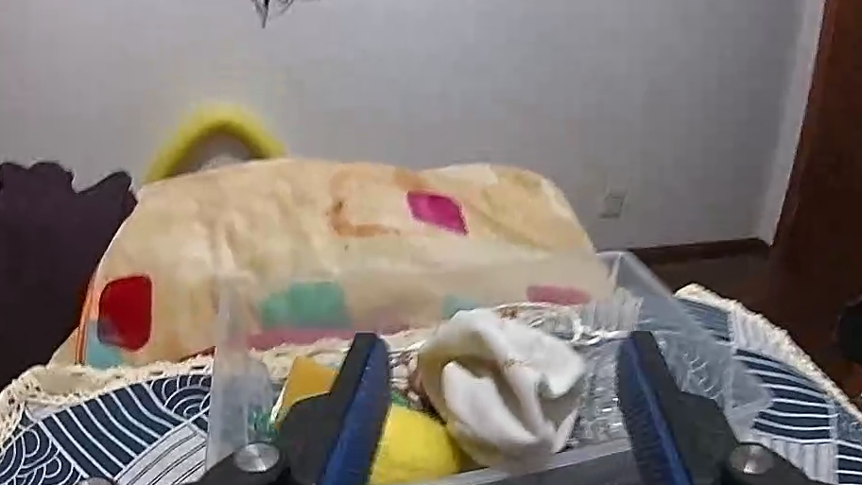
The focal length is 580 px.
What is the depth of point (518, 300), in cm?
38.2
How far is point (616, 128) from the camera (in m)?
1.969
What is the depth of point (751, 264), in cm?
243.4
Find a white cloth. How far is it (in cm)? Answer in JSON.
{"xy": [503, 381], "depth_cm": 21.7}
